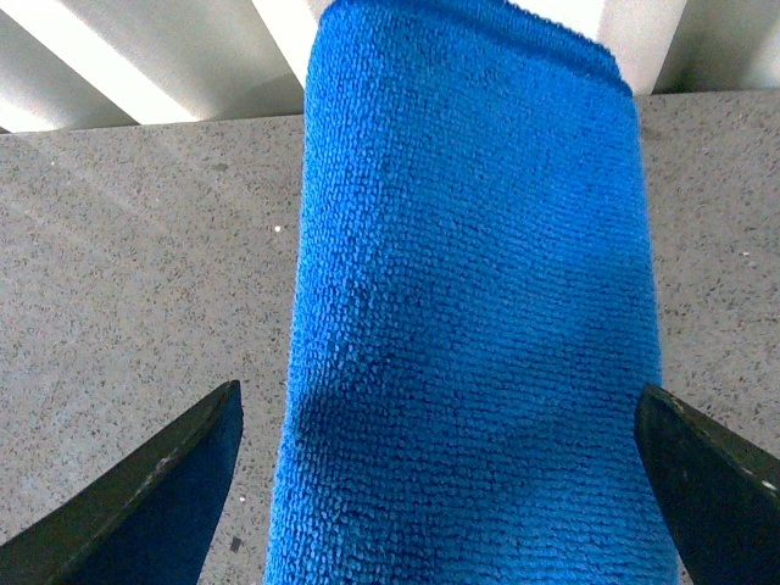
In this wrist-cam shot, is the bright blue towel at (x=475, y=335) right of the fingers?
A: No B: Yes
B
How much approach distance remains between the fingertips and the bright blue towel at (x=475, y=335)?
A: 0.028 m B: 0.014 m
B
